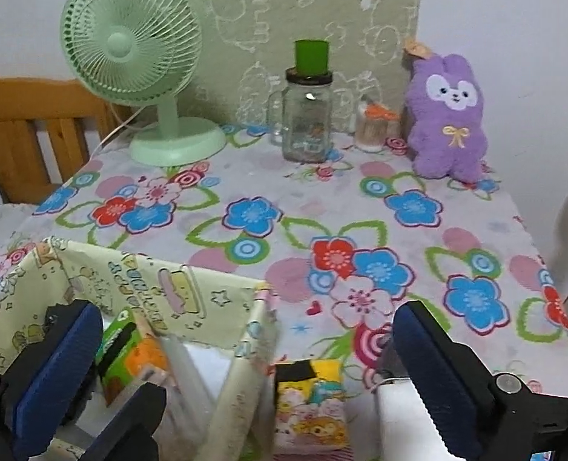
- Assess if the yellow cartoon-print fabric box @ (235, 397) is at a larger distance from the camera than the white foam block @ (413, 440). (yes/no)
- no
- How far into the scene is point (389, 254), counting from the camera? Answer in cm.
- That's 42.0cm.
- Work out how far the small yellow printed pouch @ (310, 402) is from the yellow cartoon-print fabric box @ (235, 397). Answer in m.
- Roughly 0.091m in a straight line.
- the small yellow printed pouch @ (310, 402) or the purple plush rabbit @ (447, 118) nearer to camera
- The small yellow printed pouch sits closer.
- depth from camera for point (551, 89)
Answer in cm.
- I'd say 56.4cm.
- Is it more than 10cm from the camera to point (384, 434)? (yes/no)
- yes
